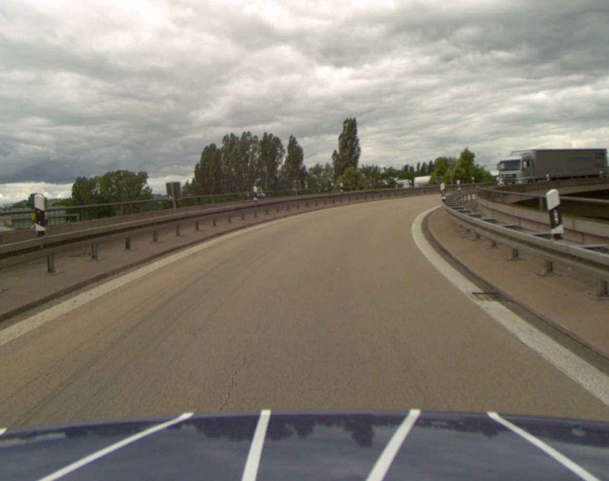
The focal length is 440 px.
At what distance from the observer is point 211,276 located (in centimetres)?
800

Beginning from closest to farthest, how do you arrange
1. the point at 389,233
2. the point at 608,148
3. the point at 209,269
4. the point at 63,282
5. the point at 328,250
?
the point at 63,282
the point at 209,269
the point at 328,250
the point at 389,233
the point at 608,148

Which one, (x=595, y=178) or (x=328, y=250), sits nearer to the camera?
(x=328, y=250)

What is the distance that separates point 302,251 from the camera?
1078 cm

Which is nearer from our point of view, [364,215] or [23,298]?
[23,298]

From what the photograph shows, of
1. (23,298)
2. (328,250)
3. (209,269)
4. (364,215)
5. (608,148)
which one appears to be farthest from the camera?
(608,148)

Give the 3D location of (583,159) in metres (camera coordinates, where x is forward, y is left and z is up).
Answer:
(49.92, -29.82, 8.97)

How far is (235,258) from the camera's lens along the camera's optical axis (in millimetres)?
9775

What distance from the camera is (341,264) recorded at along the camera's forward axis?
906cm

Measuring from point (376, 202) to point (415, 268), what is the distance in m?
21.8

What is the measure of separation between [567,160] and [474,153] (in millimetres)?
9707

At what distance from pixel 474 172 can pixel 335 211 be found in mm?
37457

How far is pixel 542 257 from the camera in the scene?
6.43 m

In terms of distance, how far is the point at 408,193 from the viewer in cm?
4052

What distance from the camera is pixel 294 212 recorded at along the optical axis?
2130 cm

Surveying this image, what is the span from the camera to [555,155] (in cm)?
4709

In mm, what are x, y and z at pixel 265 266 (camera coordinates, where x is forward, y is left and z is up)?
(8985, 825, -502)

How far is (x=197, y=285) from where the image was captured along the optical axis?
7.36m

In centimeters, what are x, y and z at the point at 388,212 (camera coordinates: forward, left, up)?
(2144, -388, 137)

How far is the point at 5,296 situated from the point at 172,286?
7.88 ft

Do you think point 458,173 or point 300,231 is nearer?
point 300,231

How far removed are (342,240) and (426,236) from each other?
8.40ft

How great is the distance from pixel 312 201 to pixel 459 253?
60.3 feet
